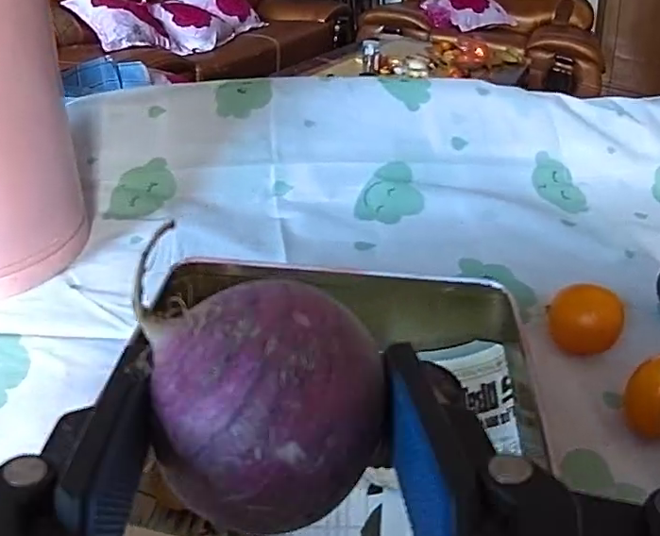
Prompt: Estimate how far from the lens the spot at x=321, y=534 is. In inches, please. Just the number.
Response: 7.3

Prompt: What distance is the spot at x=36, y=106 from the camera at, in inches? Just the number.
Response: 10.8

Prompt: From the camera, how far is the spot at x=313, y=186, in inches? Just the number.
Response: 15.9

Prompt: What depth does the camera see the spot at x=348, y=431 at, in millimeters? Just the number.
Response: 96

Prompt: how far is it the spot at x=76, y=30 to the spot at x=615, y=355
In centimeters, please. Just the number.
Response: 243.8

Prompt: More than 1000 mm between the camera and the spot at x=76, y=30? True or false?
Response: True

